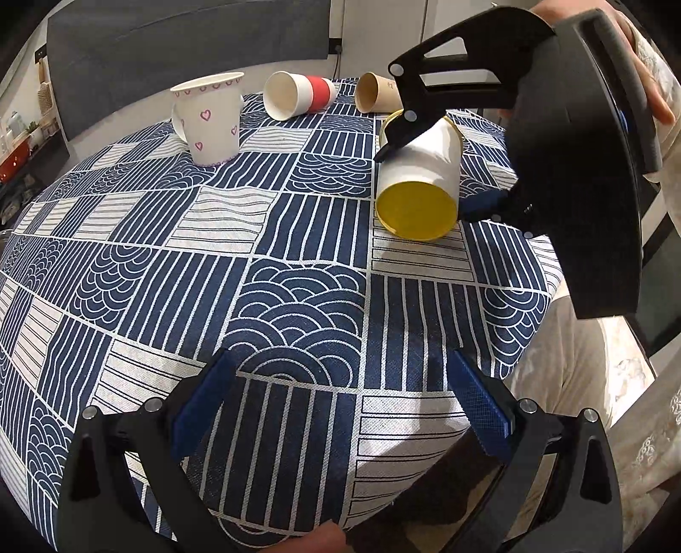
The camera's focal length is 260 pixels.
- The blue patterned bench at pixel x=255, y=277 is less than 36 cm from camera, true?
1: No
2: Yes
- 2
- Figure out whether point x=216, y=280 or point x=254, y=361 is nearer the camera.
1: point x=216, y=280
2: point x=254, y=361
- 2
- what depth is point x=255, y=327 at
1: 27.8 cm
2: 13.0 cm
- 2
